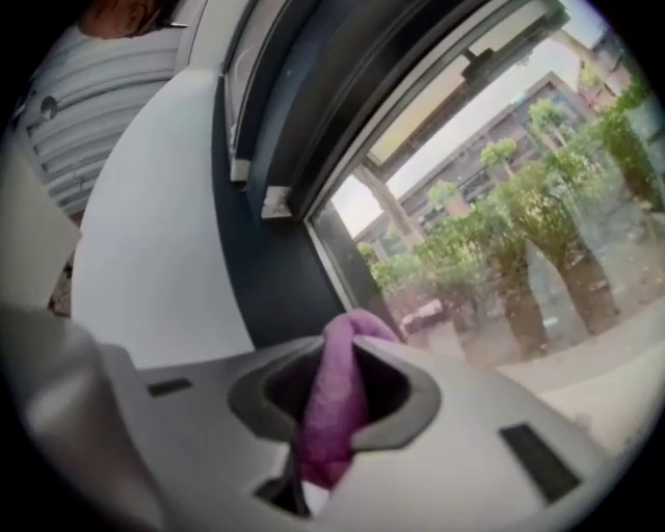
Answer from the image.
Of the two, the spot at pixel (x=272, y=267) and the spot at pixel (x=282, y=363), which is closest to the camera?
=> spot at pixel (x=282, y=363)
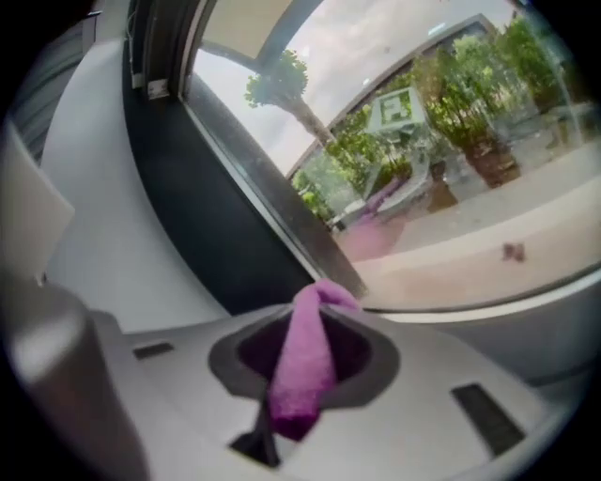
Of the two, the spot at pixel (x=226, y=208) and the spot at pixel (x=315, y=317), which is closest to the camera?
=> spot at pixel (x=315, y=317)
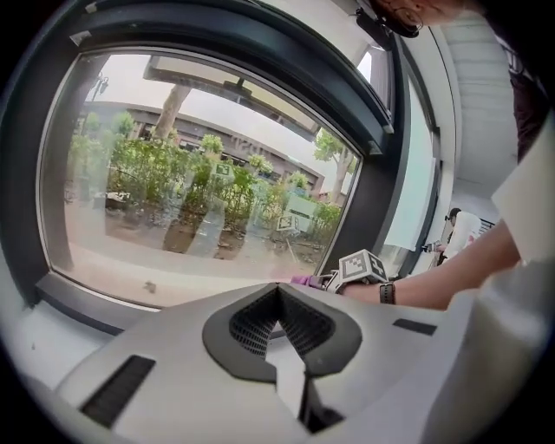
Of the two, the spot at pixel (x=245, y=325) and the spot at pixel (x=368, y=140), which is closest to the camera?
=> spot at pixel (x=245, y=325)
